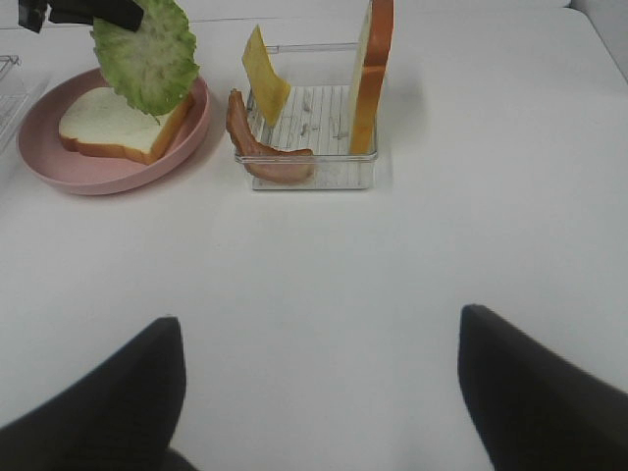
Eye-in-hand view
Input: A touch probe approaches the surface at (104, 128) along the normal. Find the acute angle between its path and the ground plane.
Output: 88 deg
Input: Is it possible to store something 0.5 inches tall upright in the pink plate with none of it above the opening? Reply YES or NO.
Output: YES
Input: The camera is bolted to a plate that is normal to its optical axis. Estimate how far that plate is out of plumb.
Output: 52 deg
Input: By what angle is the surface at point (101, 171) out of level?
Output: 0 deg
